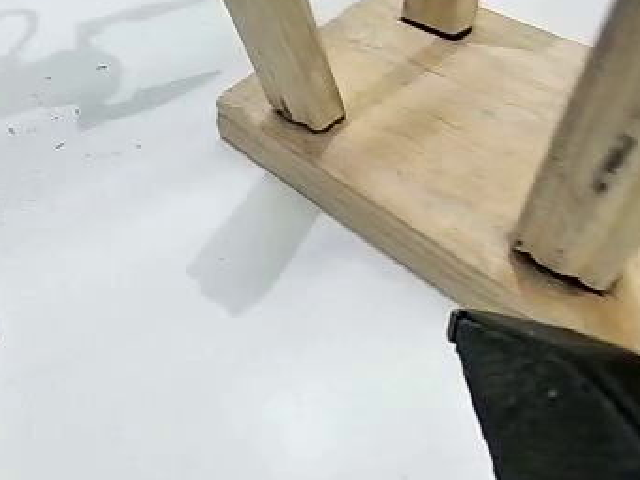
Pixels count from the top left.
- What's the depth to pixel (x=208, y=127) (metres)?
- 0.331 metres
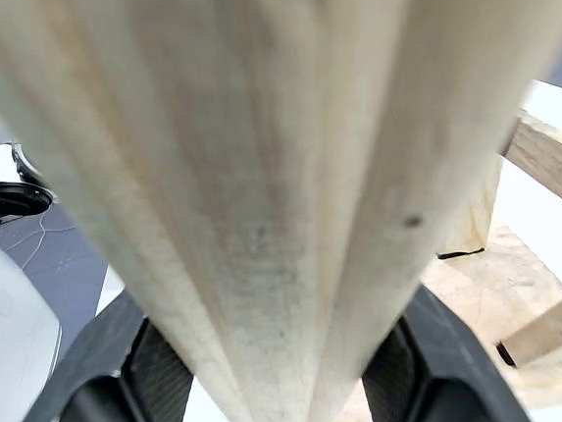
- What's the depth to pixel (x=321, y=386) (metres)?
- 0.069 metres
